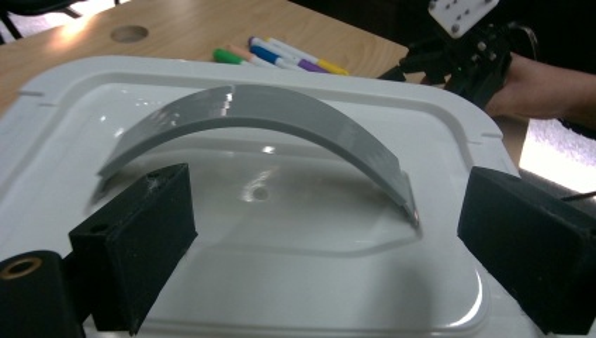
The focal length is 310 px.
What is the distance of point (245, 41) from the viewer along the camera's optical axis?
44.1cm

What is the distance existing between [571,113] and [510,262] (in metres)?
0.342

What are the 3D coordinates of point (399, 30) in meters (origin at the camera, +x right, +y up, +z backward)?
(0.402, 0.549, -1.200)

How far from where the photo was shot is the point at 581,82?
0.994 ft

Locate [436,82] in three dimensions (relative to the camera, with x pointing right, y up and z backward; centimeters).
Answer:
(16.7, 10.5, -36.6)

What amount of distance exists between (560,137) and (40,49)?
1680mm

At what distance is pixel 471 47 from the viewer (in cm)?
28.6

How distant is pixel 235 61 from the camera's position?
0.383m

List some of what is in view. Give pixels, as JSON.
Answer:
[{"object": "grey handle", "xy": [267, 111]}]

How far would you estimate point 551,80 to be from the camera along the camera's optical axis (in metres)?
0.305

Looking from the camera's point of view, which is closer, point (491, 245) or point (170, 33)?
point (491, 245)

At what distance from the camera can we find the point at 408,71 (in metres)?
0.364

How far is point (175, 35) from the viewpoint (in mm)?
435

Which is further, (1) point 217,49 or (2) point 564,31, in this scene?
(2) point 564,31

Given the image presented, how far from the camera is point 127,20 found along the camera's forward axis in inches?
17.73

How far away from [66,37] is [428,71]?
0.471 metres

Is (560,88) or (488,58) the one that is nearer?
(488,58)

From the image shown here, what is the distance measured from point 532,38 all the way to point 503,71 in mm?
40
